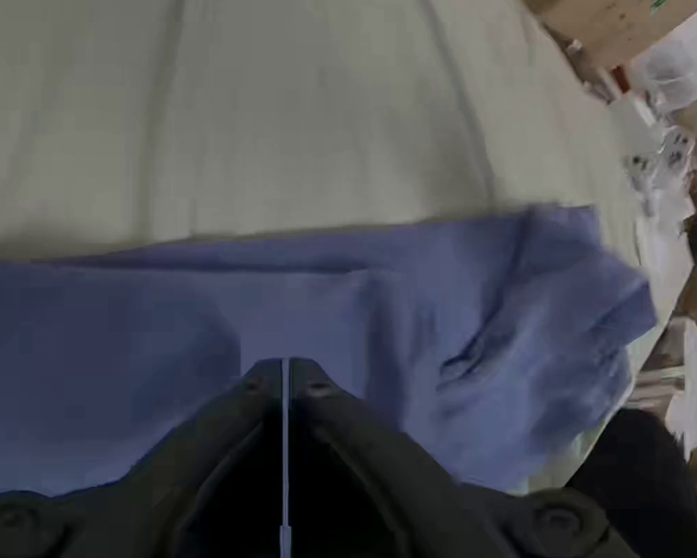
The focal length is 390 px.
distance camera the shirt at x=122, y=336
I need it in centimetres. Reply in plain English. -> The shirt at x=122, y=336 appears at a camera distance of 12.9 centimetres.
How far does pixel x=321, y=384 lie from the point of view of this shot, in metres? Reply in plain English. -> The camera sees pixel x=321, y=384 at a depth of 0.093 metres.
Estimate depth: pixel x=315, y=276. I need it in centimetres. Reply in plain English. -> The camera sees pixel x=315, y=276 at a depth of 18.8 centimetres.
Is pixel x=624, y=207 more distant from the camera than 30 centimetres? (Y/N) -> Y
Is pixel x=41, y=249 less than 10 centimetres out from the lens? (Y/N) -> N
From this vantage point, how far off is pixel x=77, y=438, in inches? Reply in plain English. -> The distance from the camera to pixel x=77, y=438 is 4.6 inches.
